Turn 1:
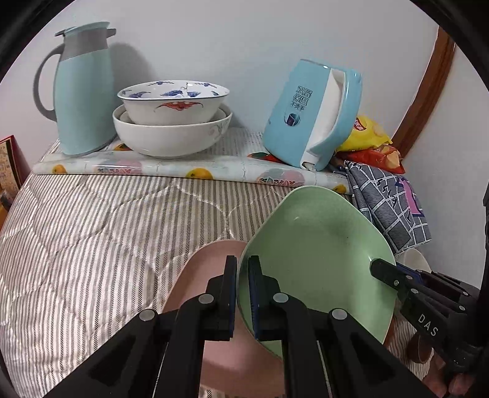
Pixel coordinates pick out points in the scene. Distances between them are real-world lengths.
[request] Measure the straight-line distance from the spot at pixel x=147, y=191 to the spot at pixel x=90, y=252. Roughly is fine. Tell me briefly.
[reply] Straight line: 0.11 m.
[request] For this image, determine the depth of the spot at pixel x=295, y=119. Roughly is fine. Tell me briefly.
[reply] Somewhere near 0.29 m.
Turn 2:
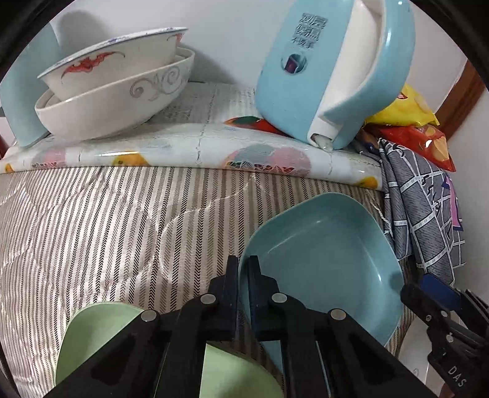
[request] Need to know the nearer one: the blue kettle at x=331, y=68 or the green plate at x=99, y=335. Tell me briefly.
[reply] Pretty sure it's the green plate.
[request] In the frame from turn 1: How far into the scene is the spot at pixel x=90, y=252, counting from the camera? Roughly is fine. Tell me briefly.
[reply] Looks like 0.16 m.
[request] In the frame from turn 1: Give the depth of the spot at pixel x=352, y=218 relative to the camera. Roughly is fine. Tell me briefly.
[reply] It's about 0.16 m away.
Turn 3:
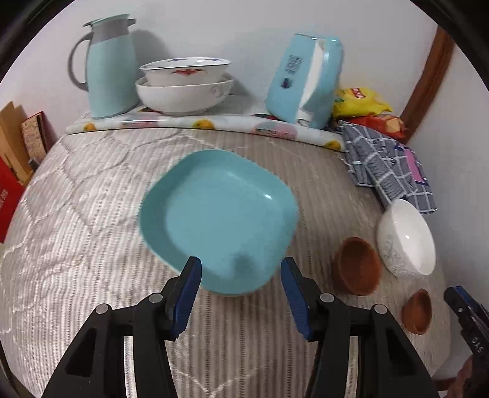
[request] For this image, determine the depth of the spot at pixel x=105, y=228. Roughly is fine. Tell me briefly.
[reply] Roughly 0.18 m.
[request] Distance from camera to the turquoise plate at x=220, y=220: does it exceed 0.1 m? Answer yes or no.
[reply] Yes
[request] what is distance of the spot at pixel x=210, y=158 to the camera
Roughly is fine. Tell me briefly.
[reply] I'd estimate 0.22 m.
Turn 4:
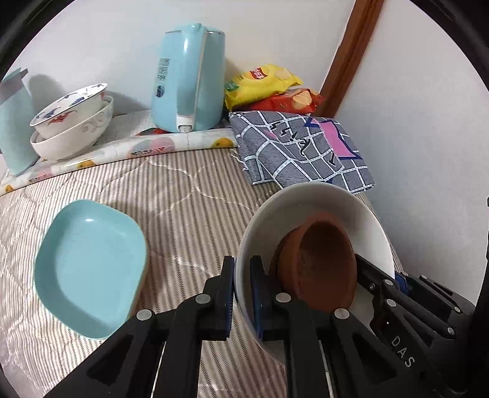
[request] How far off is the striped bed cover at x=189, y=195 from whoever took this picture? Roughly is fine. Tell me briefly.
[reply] The striped bed cover at x=189, y=195 sits about 0.26 m away.
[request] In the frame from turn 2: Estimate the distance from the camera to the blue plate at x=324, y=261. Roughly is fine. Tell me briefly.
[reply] About 0.14 m from the camera.
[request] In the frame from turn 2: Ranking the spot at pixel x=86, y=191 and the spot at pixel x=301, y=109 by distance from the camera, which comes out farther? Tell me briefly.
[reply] That's the spot at pixel x=301, y=109.
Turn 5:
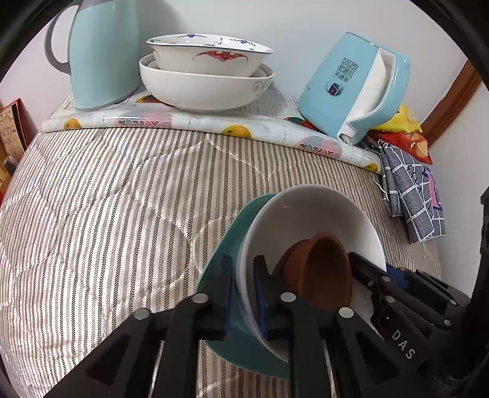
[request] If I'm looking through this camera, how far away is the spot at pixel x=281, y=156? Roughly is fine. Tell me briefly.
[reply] The camera is 0.25 m from the spot at pixel x=281, y=156.
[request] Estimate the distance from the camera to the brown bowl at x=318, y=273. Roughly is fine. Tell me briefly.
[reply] The camera is 0.12 m from the brown bowl at x=318, y=273.
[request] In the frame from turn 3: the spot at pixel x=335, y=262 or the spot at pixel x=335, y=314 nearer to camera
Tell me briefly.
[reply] The nearer one is the spot at pixel x=335, y=314.
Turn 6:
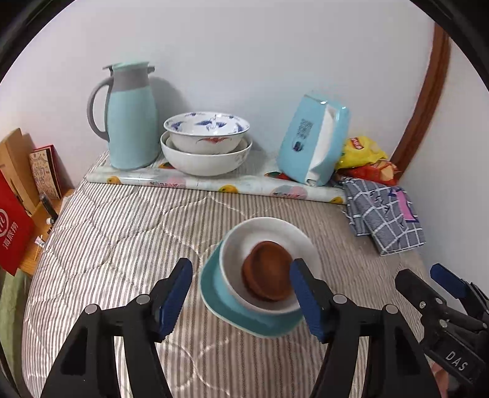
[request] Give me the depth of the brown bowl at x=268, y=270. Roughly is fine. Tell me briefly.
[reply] Its depth is about 0.20 m.
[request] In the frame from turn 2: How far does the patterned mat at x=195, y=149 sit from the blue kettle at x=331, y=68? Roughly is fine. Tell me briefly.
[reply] About 0.14 m.
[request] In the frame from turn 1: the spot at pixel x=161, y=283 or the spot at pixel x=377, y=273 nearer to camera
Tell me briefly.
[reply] The closer one is the spot at pixel x=377, y=273.
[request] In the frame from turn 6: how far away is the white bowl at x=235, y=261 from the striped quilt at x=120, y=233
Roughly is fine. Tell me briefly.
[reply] Roughly 0.21 m in a straight line.
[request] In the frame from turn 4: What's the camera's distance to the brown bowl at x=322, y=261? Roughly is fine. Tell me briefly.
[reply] 0.13 m from the camera.
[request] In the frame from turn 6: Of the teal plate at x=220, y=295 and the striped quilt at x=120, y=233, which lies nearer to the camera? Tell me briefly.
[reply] The closer one is the teal plate.
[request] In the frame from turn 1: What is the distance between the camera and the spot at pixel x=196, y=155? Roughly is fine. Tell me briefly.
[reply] Its depth is about 0.29 m.
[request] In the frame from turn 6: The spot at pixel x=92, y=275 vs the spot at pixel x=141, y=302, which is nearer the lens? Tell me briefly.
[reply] I'd say the spot at pixel x=141, y=302.
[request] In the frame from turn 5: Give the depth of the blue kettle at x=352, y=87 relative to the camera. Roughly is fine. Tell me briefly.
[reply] Depth: 0.22 m.
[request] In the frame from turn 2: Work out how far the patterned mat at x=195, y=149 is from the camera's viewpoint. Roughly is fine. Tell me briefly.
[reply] 0.15 m, roughly.
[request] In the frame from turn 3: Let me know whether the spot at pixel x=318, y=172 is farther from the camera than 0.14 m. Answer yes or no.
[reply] Yes
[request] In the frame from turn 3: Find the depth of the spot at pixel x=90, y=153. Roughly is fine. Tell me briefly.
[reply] The spot at pixel x=90, y=153 sits about 0.25 m away.
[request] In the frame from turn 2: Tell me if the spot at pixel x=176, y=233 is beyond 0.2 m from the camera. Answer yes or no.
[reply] No
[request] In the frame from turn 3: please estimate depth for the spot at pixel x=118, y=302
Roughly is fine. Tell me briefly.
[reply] Close to 0.14 m.
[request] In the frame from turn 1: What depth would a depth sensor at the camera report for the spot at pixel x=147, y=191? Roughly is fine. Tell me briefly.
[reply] Approximately 0.24 m.
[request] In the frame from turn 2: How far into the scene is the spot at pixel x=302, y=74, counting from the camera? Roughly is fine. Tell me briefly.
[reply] Depth: 0.15 m.
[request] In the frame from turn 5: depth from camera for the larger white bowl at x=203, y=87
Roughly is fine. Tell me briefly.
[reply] It's roughly 0.18 m from the lens.
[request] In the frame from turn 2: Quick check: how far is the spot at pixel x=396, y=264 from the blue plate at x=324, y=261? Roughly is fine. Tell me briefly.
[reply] About 0.08 m apart.
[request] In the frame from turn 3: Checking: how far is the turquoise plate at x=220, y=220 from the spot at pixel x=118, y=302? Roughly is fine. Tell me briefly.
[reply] 0.14 m or so.
